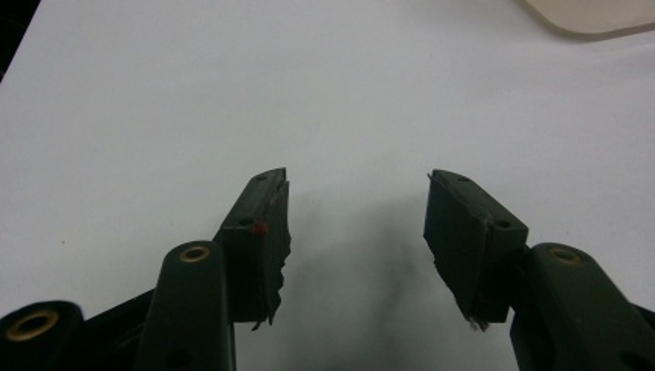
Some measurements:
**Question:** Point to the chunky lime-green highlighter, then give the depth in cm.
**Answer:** I can't spot any chunky lime-green highlighter.

**Question:** The spot at pixel (597, 203) is less than 20 cm from camera, true? True or false?
**Answer:** true

**Question:** Looking at this photo, what's the depth of the spot at pixel (76, 170)?
**Answer:** It's roughly 15.4 cm from the lens.

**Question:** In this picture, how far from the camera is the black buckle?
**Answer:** I don't see a black buckle.

**Question:** Let me know the depth of the tray.
**Answer:** Estimated at 18.9 cm.

